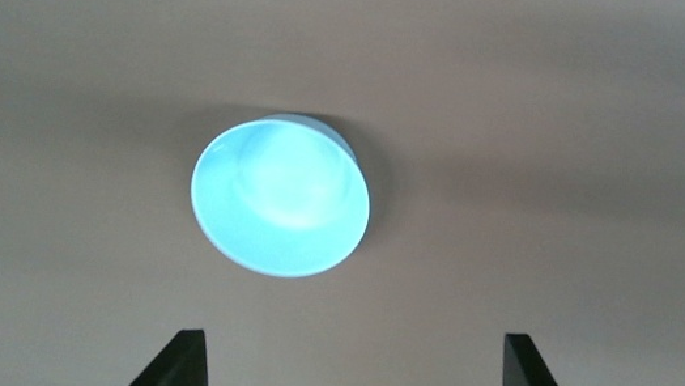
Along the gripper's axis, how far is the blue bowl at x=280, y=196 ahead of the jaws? About 22.5 cm
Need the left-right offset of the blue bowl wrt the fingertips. Left by 7.3 cm
